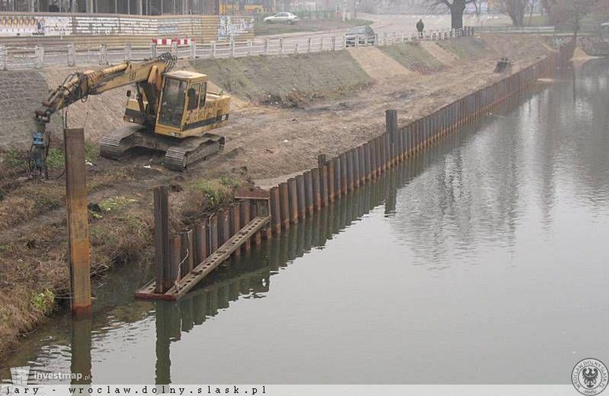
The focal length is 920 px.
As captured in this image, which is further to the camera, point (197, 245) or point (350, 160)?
point (350, 160)

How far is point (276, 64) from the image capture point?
170 feet

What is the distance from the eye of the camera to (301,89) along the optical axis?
50844 millimetres

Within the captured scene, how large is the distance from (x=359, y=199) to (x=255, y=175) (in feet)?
12.8

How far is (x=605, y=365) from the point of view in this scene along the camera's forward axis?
61.6ft

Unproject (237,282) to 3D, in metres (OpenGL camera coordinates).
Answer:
(-1.72, -2.17, -23.53)

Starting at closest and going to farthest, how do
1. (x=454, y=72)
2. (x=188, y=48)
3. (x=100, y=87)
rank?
(x=100, y=87)
(x=188, y=48)
(x=454, y=72)

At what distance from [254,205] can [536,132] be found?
86.1ft

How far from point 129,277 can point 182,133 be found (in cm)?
895

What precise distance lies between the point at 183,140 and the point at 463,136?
19.5 m

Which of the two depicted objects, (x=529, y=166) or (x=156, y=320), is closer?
(x=156, y=320)

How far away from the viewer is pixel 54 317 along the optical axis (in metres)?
19.5

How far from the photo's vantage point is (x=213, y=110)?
106ft

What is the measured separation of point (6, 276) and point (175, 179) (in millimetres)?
10064

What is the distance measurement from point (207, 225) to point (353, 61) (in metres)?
40.2

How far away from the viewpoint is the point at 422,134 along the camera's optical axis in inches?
1639

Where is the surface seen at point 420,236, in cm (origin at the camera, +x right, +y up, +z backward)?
(357, -117, -2814)

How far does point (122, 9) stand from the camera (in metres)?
57.2

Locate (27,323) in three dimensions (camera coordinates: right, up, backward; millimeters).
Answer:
(-5662, -2553, -18719)

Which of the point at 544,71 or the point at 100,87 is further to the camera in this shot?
the point at 544,71

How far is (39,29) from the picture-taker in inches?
1869

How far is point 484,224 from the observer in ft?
95.8

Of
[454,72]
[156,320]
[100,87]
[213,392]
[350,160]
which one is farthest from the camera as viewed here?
[454,72]
